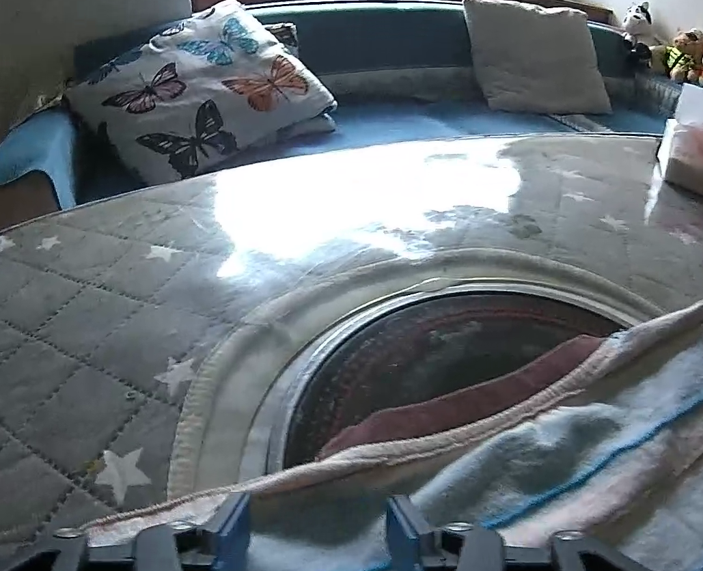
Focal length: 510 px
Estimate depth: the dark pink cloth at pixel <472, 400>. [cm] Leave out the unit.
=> 21.7
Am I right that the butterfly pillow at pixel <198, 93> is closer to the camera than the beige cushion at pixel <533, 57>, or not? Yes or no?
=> Yes.
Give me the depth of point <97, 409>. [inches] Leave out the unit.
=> 8.4
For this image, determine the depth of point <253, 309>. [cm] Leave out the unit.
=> 27.3
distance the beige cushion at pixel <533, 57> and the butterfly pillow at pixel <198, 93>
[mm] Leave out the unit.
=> 1226
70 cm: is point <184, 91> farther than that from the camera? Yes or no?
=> Yes.
